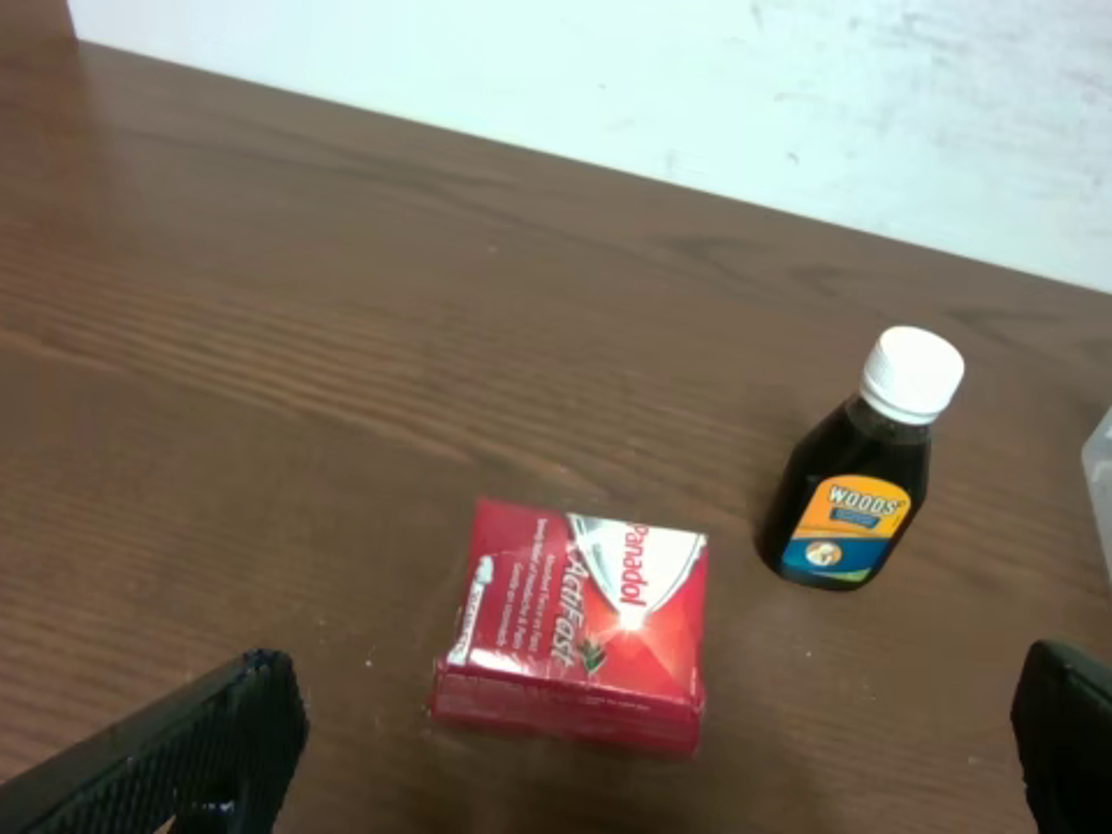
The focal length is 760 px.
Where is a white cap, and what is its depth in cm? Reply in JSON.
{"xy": [916, 362], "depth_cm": 25.1}
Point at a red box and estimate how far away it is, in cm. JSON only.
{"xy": [571, 661], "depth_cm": 23.1}
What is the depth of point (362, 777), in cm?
22.4
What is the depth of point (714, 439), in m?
0.372
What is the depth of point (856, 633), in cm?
29.8
